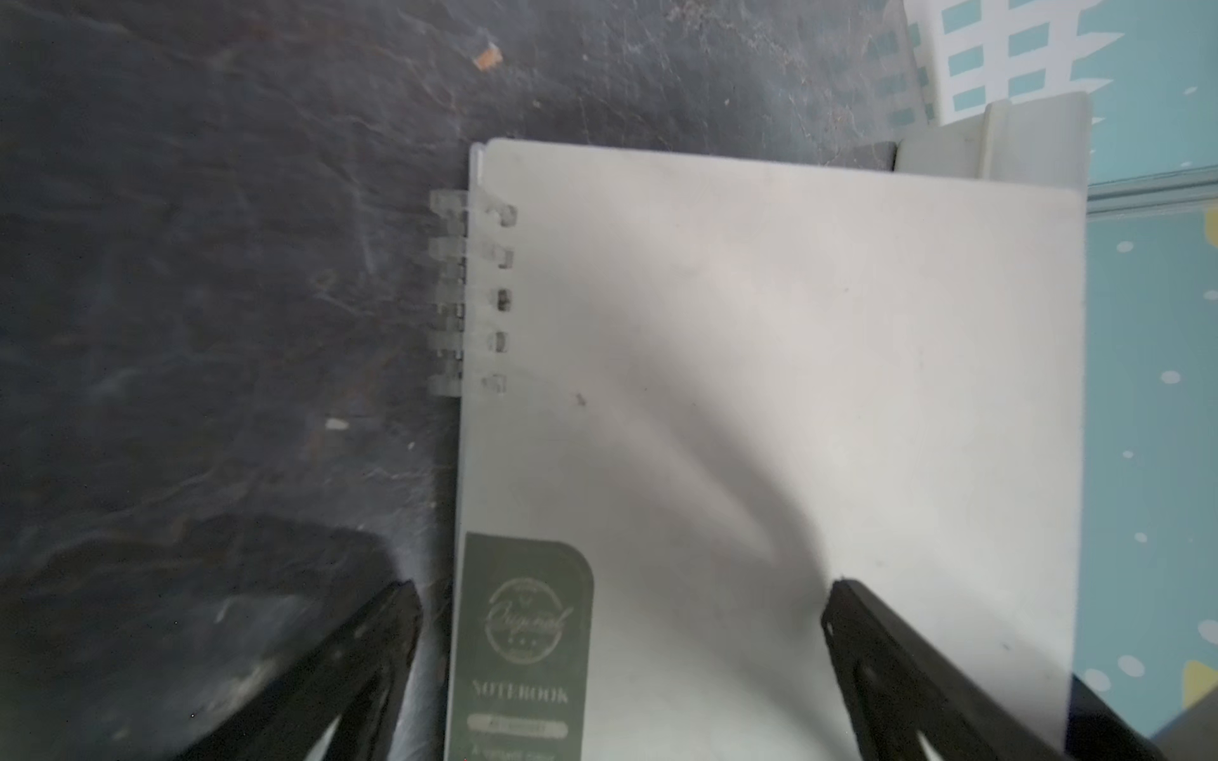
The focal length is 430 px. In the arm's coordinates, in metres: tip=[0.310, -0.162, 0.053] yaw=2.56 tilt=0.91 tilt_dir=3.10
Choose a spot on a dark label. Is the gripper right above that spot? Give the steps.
Dark label: at (524, 632)
Where the gripper would land: (589, 595)
Error right in the picture ≈ -0.009 m
Error up in the picture ≈ -0.010 m
Picture right, in the arm's axes = (cos(yaw), sin(yaw)) = (cos(2.56), sin(2.56)) = (-0.836, 0.549)
Picture up, in the arm's axes = (-sin(yaw), cos(yaw)) = (-0.549, -0.836)
Move = error right · picture right + error up · picture up = -0.009 · (-0.836, 0.549) + (-0.010) · (-0.549, -0.836) = (0.013, 0.003) m
Goal = tip + move = (0.310, -0.162) + (0.013, 0.003) = (0.323, -0.159) m
Length of the move = √(0.013² + 0.003²) = 0.013 m
Lined up (within 0.02 m)? 0.013 < 0.02, so yes
